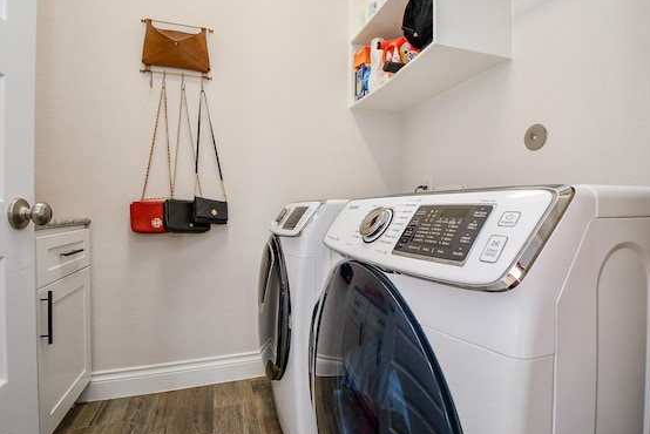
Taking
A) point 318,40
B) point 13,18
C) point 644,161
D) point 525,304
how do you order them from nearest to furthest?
point 525,304 < point 13,18 < point 644,161 < point 318,40

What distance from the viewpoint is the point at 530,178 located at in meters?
1.15

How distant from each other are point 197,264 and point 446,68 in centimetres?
151

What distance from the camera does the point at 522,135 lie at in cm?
118

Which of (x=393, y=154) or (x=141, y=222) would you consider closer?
(x=141, y=222)

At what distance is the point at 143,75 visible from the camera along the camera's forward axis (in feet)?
5.00

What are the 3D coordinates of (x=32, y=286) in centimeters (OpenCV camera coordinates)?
(-73, 17, 76)

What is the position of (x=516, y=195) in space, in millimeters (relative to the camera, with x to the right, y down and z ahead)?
(270, -31, 444)

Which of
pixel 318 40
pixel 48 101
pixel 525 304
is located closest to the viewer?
pixel 525 304

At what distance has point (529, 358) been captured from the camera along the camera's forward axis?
370 millimetres

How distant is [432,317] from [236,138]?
1477 mm

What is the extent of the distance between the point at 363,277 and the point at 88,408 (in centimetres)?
158

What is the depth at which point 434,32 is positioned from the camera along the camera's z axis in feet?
3.64

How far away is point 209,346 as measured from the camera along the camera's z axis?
1.66 meters

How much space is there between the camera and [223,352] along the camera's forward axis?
1689 millimetres

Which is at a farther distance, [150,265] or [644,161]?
[150,265]

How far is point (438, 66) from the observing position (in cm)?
130

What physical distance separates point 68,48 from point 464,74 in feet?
6.00

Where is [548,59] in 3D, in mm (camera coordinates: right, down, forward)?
(766, -543, 1071)

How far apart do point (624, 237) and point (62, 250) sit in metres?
1.63

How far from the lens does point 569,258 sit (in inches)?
15.5

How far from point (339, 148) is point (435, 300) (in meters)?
1.49

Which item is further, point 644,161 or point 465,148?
point 465,148
